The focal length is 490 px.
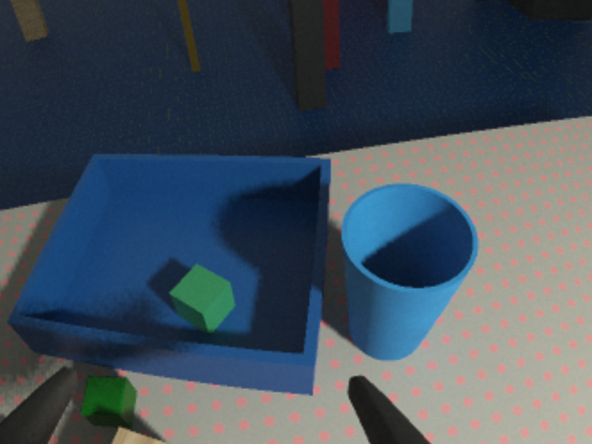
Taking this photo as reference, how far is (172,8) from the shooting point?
2.621 m

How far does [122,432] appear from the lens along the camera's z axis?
235 millimetres

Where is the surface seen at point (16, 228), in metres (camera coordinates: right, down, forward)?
(-0.264, 0.007, 0.410)

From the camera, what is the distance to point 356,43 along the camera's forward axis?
86.38 inches

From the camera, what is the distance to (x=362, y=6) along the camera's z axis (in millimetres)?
2492

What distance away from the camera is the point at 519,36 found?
2253 millimetres

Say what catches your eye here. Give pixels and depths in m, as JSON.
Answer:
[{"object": "tray", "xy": [158, 240], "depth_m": 0.392}, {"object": "cup", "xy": [403, 255], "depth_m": 0.323}, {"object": "cube", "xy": [109, 401], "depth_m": 0.273}]

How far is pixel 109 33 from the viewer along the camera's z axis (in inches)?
96.82

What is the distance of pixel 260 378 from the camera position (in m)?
0.294

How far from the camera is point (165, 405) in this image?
0.300m

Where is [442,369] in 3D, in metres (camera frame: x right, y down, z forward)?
(0.103, 0.099, 0.315)
